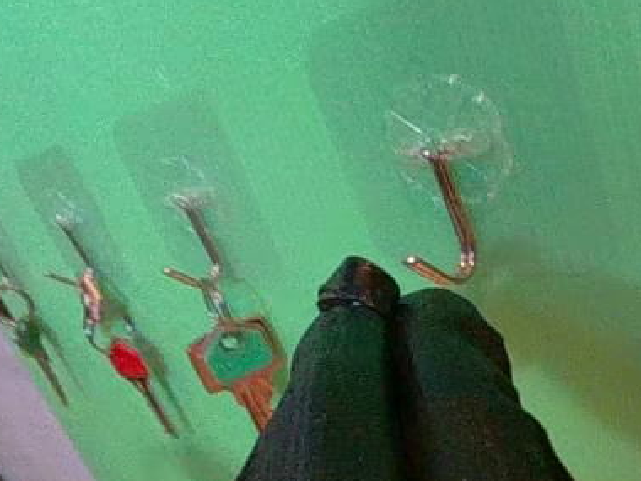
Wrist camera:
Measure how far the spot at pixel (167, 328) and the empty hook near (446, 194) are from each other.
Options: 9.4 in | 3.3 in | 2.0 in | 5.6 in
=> 5.6 in
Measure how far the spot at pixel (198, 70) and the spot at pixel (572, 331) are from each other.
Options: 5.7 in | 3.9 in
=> 3.9 in
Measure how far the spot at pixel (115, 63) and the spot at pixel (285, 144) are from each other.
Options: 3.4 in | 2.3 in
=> 2.3 in
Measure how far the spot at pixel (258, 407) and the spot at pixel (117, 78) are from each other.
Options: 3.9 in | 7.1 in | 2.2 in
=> 3.9 in
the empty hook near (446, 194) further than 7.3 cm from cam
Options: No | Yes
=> Yes
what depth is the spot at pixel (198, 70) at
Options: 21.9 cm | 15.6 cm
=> 15.6 cm
